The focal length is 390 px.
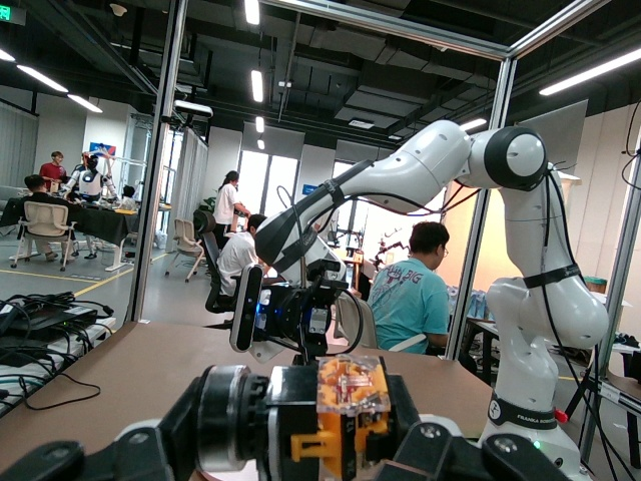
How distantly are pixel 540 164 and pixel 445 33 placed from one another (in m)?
0.873

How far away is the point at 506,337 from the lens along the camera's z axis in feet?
2.753

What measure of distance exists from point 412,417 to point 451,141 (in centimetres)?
66.0

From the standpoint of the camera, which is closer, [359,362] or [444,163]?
[359,362]

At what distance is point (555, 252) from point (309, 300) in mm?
493

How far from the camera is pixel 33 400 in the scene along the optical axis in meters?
0.785

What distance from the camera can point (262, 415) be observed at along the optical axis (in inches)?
4.89

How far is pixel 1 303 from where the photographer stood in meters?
1.047

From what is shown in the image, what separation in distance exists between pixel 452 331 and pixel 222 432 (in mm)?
1535

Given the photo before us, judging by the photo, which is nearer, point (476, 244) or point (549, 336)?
point (549, 336)

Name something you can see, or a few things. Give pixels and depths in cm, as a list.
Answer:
- switch [346,413]: 11.9 cm

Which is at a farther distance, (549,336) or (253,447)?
(549,336)

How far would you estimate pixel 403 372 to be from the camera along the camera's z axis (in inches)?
51.28

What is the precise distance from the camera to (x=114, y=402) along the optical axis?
82.5cm

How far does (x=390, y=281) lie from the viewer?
2.103m

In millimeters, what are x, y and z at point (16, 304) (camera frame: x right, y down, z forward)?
(-835, 161, 1045)

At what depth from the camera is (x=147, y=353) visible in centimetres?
110.6

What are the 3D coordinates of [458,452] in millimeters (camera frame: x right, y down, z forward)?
(35, 54, 100)
